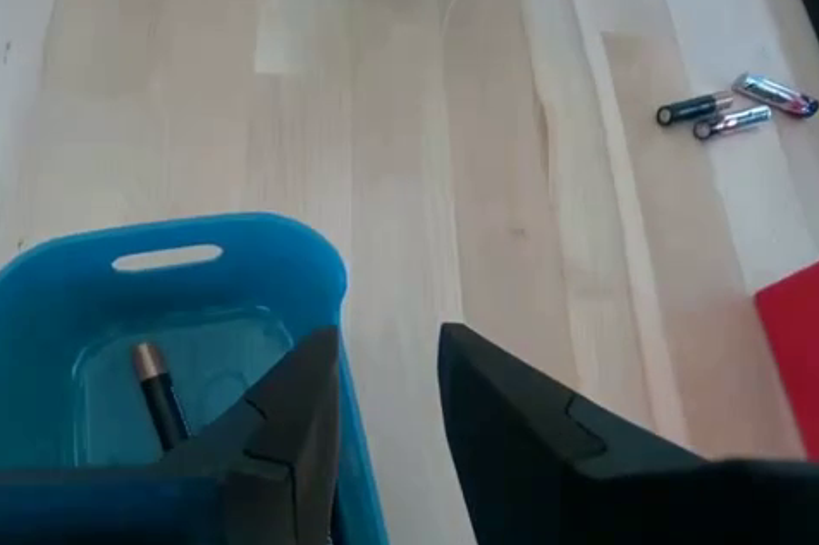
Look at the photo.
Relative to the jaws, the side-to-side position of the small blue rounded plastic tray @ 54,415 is 10.5 cm left.
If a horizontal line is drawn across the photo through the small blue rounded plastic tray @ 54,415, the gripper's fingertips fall above it.
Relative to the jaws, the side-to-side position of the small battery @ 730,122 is 20.0 cm right.
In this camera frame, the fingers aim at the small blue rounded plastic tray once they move down.
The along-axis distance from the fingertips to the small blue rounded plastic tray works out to 6.0 cm.
